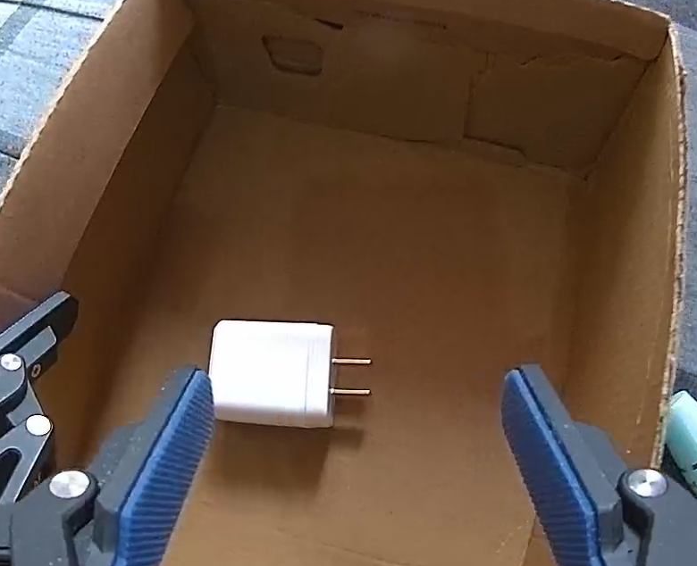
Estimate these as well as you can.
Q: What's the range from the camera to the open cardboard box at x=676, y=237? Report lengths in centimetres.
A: 13.8 centimetres
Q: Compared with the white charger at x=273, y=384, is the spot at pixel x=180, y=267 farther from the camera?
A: Yes
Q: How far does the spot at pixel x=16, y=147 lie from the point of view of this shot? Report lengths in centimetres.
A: 29.8 centimetres
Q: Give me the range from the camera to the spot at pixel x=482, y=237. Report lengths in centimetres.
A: 25.8 centimetres
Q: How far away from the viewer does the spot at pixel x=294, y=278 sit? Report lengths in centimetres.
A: 25.9 centimetres
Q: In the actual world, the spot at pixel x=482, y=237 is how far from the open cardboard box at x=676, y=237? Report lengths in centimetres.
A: 12.4 centimetres
